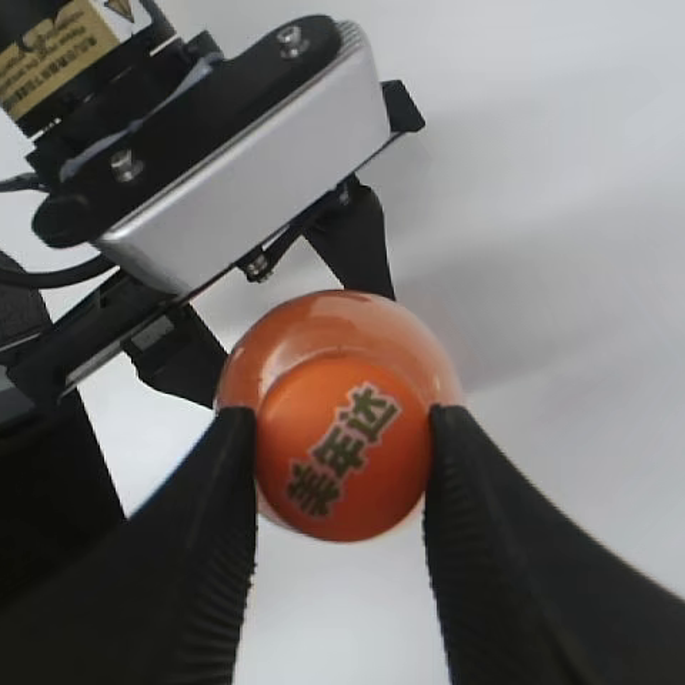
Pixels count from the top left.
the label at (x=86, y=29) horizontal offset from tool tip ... 67 millimetres left
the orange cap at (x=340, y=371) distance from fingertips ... 20 millimetres
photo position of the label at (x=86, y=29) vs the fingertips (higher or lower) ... higher
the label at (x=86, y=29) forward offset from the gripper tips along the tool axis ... 107 millimetres
